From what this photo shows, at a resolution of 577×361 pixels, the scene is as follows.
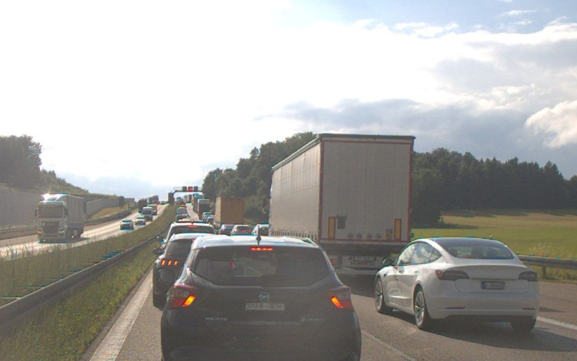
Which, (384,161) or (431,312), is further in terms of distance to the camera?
(384,161)

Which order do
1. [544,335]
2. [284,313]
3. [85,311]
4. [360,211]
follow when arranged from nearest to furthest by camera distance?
[284,313]
[85,311]
[544,335]
[360,211]

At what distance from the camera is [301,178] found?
29.8 m

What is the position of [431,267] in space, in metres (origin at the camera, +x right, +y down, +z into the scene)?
(2.27, 1.32, 14.93)

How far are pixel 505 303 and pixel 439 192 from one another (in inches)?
453

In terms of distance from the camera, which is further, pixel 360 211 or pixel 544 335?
pixel 360 211

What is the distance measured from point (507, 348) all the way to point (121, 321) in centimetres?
614

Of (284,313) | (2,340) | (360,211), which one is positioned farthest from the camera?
(360,211)

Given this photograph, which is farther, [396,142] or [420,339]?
[396,142]

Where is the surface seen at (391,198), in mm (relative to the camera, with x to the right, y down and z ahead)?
(2771, 482, 25510)

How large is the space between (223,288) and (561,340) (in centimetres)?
797

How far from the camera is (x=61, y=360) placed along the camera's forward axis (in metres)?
10.1

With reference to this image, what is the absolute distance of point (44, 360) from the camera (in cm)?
894

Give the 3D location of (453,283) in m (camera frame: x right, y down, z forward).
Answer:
(2.50, 1.50, 14.26)

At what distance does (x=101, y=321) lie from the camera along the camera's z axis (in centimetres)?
1452

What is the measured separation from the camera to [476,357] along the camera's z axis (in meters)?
11.6

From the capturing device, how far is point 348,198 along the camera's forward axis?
83.2 feet

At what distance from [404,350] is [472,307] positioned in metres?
2.29

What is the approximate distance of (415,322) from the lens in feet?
51.9

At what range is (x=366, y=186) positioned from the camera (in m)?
25.4

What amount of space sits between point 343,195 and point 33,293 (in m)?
14.8

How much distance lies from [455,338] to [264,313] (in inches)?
271

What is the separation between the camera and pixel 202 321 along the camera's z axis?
739cm
